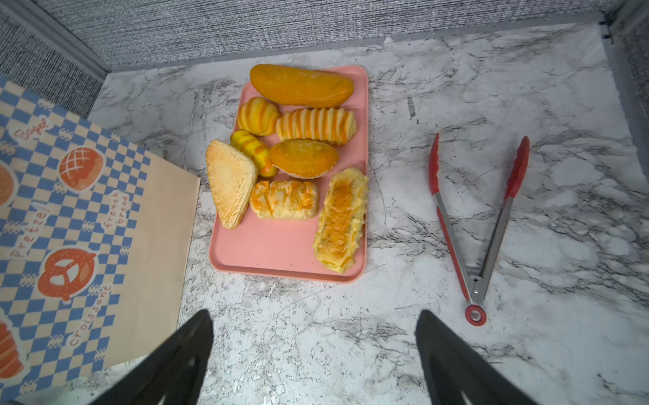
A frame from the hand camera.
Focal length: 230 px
Should the gripper be moved down or up in the picture so that it moves away from the long loaf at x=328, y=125? -> down
Is the Euclidean distance from the gripper fingertips to the ridged pastry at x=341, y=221 at most 300 mm? -> yes
In this image, should the gripper shift left or right to widen the gap between itself and the pink tray at x=267, y=248? -> right
If the long loaf were slid to the pink tray at x=267, y=248, which way would it move in the image, down or up? -> down
